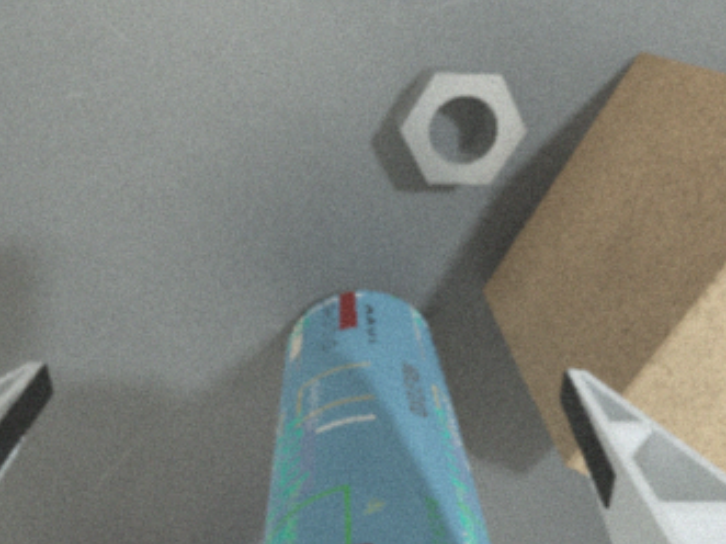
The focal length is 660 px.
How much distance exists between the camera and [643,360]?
0.467 ft

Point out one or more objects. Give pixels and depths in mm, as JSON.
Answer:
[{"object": "nut", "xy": [483, 148], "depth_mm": 200}]

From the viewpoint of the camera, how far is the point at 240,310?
0.232 metres

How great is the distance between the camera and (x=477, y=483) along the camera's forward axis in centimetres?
26.9

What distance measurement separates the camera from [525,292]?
0.203 meters

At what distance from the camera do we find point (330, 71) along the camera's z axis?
20.0 centimetres

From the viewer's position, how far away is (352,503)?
138mm

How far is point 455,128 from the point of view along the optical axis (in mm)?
209

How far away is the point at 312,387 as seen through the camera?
0.183 metres

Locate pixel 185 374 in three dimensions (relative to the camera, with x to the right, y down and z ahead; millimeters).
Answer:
(-65, 37, 242)
